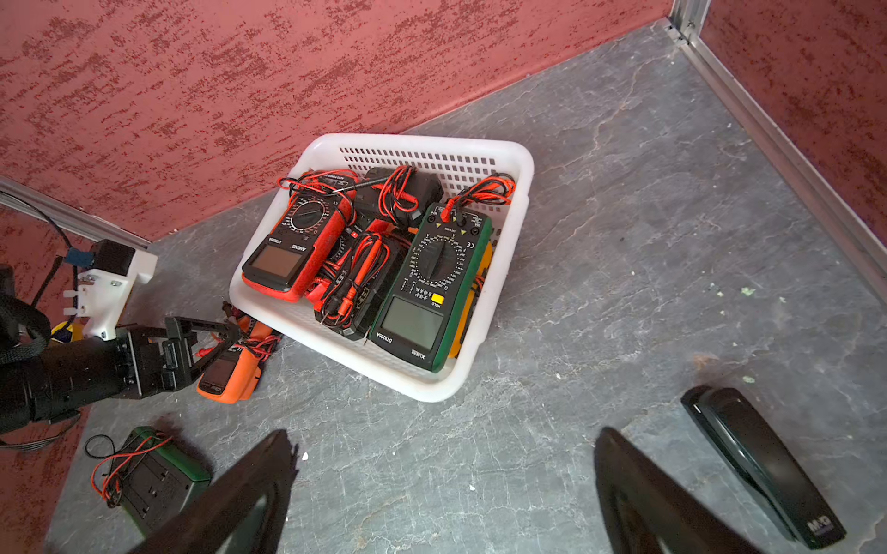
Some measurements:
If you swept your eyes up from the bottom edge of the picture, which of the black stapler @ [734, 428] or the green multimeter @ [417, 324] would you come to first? The black stapler
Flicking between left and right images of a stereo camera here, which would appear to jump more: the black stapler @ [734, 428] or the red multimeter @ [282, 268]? The black stapler
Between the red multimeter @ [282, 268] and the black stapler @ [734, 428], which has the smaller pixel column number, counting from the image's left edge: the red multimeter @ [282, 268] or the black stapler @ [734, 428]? The red multimeter
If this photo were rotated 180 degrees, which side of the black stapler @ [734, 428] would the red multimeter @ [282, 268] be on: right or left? Right
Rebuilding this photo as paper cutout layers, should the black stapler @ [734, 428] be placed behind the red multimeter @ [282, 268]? No
